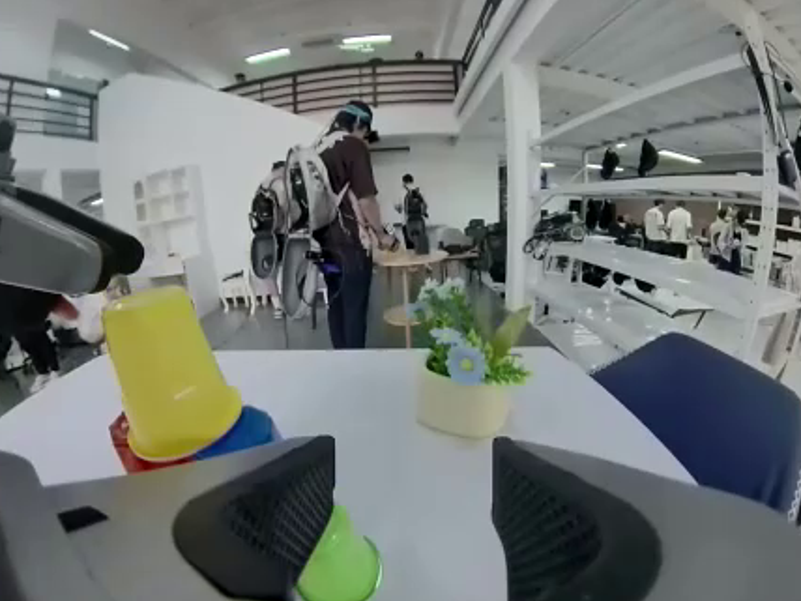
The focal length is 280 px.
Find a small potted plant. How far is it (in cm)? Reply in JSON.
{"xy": [470, 371], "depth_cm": 22.6}
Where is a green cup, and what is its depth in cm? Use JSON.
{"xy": [345, 553], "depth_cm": 15.8}
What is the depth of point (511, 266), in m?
2.671
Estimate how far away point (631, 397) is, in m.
0.357
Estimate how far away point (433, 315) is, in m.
0.379
